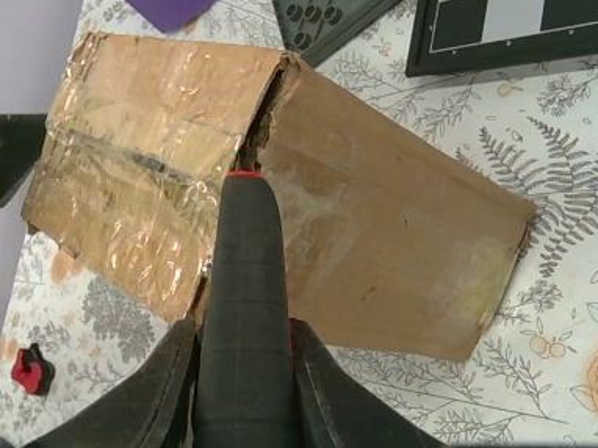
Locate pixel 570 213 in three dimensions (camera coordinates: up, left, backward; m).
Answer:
(0.005, -0.151, -0.356)

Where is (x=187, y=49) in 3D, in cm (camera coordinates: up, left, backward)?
(7.1, 4.6, -25.0)

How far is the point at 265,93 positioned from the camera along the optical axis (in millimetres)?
211

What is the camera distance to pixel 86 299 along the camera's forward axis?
2.180ft

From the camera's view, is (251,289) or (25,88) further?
(25,88)

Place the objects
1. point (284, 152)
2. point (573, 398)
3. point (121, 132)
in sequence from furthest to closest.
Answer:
point (573, 398) → point (121, 132) → point (284, 152)

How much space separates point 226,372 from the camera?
10.3cm

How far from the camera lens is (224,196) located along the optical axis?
0.164 meters

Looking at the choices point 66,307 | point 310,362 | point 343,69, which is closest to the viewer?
point 310,362

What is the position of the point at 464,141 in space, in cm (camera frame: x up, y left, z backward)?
(5.3, -10.6, -41.0)

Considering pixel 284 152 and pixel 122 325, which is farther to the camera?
pixel 122 325

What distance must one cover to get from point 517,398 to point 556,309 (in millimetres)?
54

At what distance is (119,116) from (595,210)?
256 millimetres

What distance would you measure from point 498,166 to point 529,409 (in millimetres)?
145

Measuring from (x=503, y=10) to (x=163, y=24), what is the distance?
0.388 meters

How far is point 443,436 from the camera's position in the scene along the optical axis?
37.0 cm

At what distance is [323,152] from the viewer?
0.745ft

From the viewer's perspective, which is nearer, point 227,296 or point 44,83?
point 227,296

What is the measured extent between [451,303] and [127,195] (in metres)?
0.179

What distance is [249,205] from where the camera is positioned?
154 mm

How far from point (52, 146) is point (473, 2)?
27.6 centimetres

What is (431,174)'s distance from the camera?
27.4cm

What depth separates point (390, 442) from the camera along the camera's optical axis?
77 millimetres
